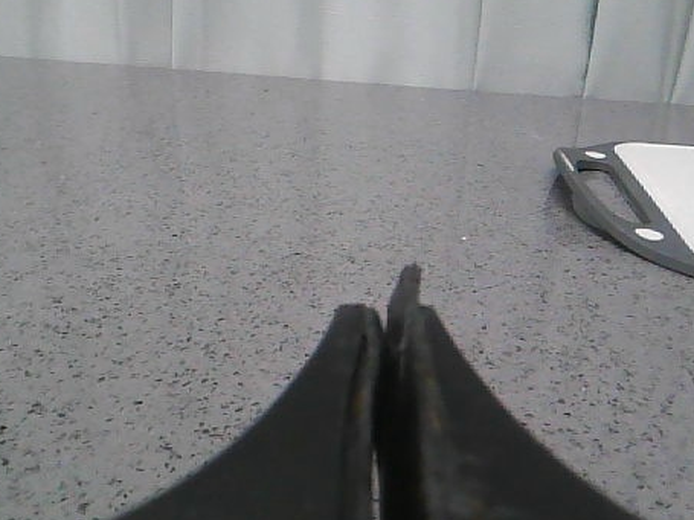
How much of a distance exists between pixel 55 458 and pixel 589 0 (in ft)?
2.147

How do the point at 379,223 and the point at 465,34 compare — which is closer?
the point at 379,223

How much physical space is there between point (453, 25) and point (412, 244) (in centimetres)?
40.9

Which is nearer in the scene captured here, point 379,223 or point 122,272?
point 122,272

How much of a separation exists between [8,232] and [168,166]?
0.126 meters

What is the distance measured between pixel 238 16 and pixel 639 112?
0.414 meters

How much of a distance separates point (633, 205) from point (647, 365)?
0.188 metres

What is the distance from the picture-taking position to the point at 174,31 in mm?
765

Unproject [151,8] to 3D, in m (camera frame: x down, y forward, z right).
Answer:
(-0.255, 0.756, -0.198)

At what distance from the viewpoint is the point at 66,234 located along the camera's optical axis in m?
0.406

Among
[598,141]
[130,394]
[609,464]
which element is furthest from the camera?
[598,141]

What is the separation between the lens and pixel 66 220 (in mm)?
420

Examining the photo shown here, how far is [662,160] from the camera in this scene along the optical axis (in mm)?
547

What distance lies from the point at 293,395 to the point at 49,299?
27.9cm

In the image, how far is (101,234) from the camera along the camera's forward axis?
1.337 ft

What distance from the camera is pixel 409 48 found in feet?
2.468

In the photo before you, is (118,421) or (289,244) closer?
(118,421)

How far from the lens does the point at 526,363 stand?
1.005 feet

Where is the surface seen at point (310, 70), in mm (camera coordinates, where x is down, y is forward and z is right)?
(-198, 773, -39)

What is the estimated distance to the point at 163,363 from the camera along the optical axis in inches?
11.81

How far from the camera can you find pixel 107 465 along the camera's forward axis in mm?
249

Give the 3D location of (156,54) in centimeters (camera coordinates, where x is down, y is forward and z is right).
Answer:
(-21.4, 77.8, -19.8)

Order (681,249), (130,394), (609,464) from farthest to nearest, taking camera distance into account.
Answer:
(681,249) → (130,394) → (609,464)
